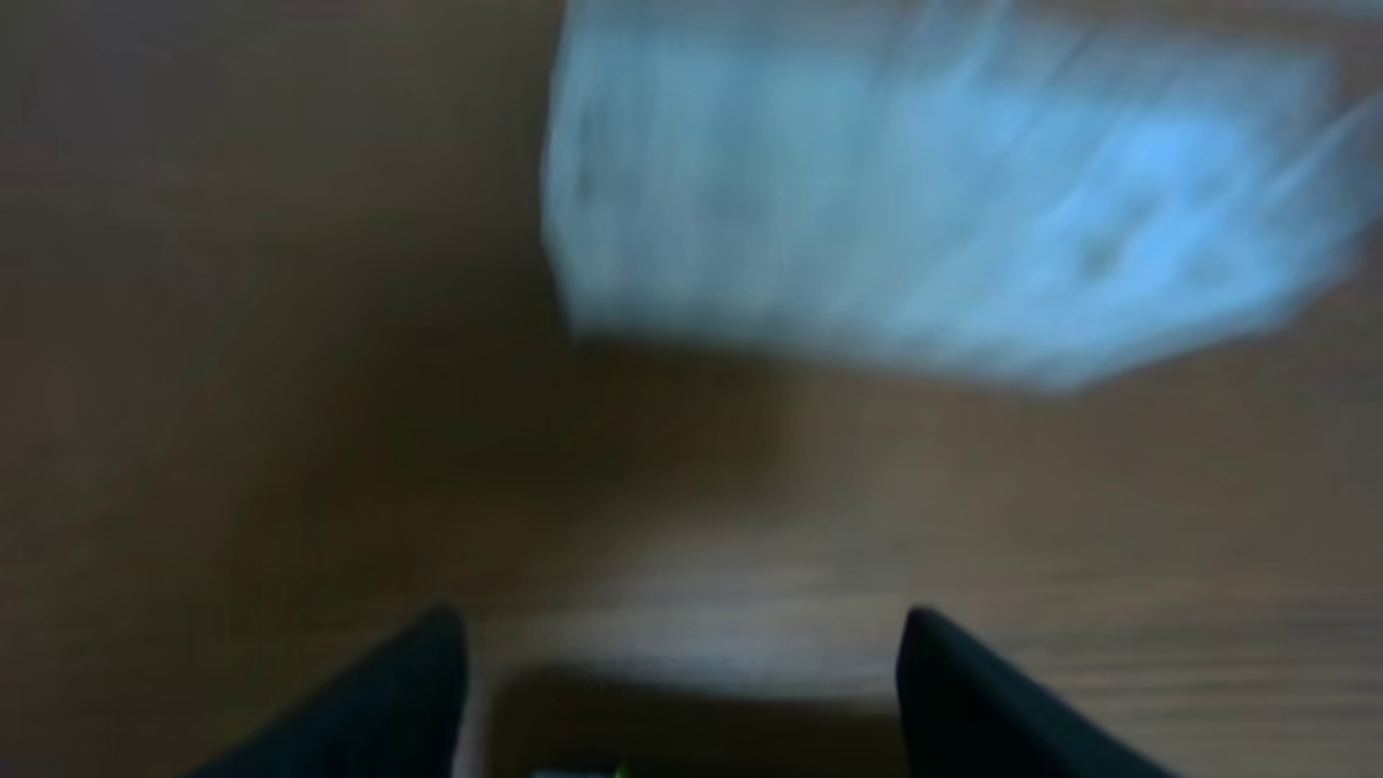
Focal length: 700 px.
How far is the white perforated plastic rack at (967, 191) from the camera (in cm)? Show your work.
Real span ~ 35.4 cm
Edge pixels: (549, 139), (1349, 237)
Apparent span = sqrt((1349 - 549)**2 + (237 - 139)**2) = 806 px
Depth = focal length * real span / apparent span = 700 * 35.4 / 806 = 30.7 cm
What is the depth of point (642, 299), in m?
0.276
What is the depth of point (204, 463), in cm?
24.8
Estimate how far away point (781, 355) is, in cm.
27.5
